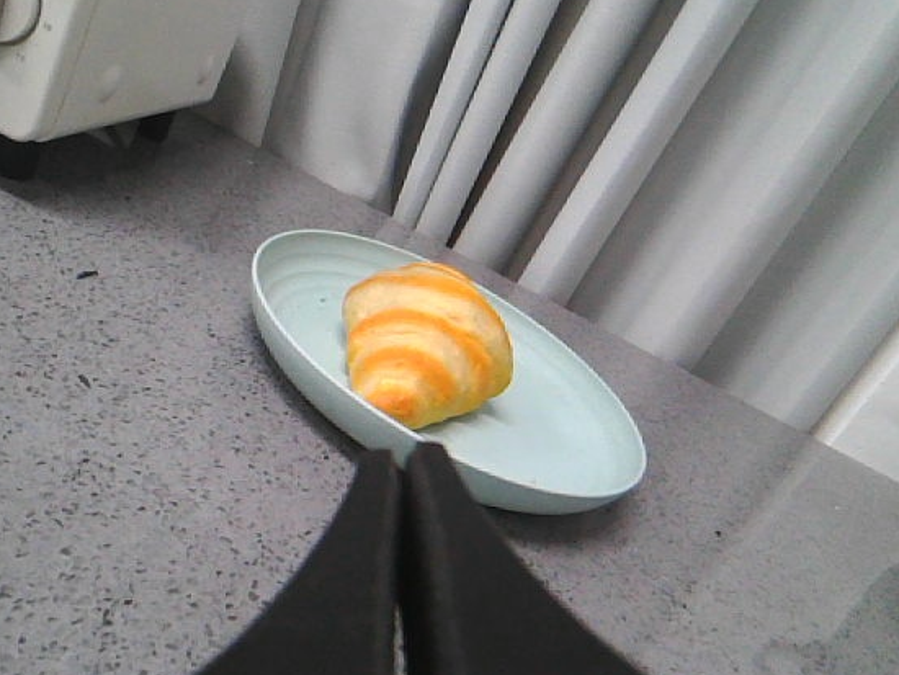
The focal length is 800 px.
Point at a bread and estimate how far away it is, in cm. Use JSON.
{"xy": [427, 344], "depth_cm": 33.8}
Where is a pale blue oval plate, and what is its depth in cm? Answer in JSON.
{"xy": [568, 437], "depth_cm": 40.6}
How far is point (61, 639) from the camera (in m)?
0.19
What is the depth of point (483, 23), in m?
0.58
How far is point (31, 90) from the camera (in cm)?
33.2
